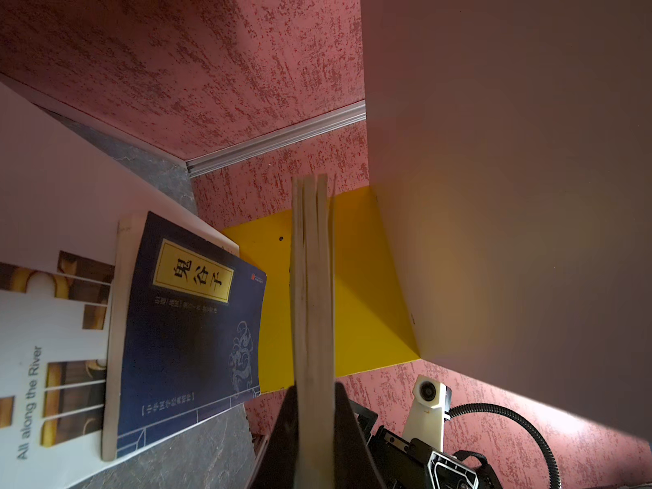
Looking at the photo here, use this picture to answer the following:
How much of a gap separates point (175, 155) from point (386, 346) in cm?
67.4

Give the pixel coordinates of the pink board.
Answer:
(541, 169)

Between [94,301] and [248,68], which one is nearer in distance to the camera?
[94,301]

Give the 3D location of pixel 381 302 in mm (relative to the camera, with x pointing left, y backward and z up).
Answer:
(-59, -300, -58)

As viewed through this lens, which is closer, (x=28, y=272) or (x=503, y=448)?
(x=28, y=272)

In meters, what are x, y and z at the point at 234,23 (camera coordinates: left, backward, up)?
(0.122, -0.357, 0.274)

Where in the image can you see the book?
[311,275]

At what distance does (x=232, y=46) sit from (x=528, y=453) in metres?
1.048

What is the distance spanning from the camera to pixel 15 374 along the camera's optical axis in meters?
0.108

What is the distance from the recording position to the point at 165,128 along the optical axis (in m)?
0.551

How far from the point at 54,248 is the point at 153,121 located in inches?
19.01

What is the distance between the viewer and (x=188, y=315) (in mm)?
207

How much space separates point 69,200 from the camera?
14.5cm

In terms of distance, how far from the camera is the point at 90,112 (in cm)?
44.0

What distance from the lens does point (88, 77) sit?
37.2 centimetres

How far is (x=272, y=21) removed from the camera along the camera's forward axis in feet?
1.223

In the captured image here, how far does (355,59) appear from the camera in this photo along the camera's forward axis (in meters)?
0.515

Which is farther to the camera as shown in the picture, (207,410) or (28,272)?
(207,410)

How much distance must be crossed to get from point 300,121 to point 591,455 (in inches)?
41.86
